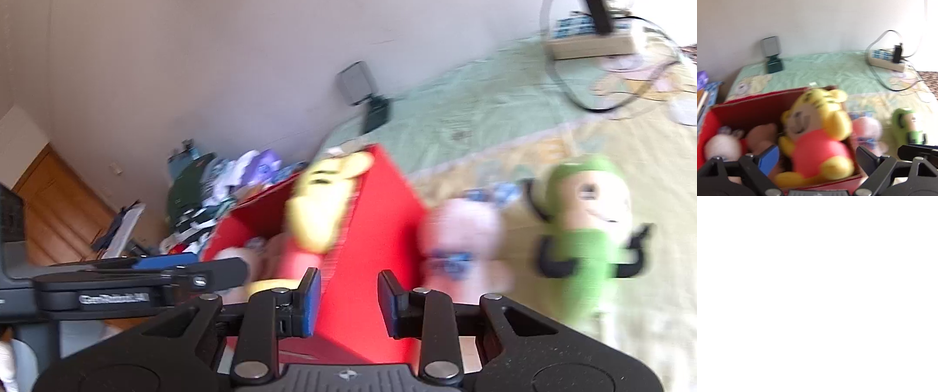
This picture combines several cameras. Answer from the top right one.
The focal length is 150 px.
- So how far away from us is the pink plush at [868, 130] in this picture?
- ~307 millimetres
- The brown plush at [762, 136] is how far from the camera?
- ~283 millimetres
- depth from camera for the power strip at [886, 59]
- ~572 millimetres
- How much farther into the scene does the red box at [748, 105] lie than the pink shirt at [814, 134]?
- ~80 millimetres
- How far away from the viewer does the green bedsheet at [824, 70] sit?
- ~591 millimetres
